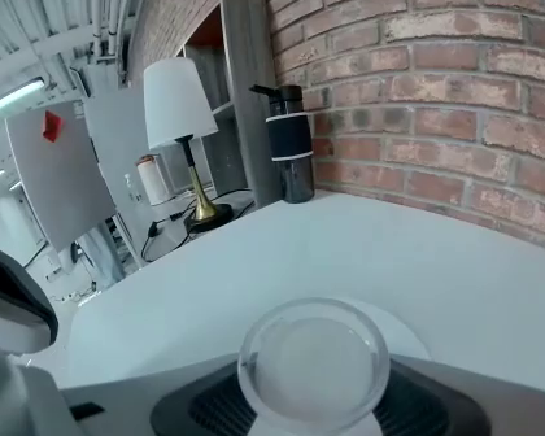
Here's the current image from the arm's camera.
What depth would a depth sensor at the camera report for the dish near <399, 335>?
Close to 111 mm.
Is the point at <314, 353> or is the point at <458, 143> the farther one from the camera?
It's the point at <458, 143>.
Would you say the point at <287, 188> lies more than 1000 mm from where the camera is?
No.
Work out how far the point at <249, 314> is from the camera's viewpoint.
About 185 mm.
